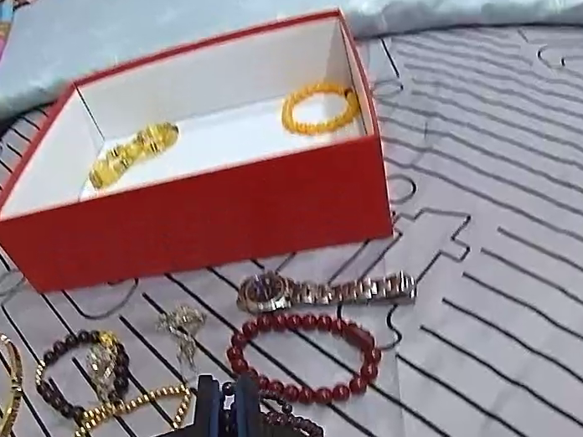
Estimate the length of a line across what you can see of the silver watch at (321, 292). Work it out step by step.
Physical span ≈ 9.0 cm
Edge pixels: (238, 292), (415, 292)
Apparent span = 415 - 238 = 177 px
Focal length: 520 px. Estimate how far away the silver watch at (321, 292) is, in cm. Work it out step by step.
Distance = focal length * physical span / apparent span = 520 * 9.0 / 177 = 26.4 cm
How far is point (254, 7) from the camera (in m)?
0.48
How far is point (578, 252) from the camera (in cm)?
22.3
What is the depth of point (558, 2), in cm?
35.8
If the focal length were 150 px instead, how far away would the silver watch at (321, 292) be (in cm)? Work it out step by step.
Distance = focal length * physical span / apparent span = 150 * 9.0 / 177 = 7.6 cm
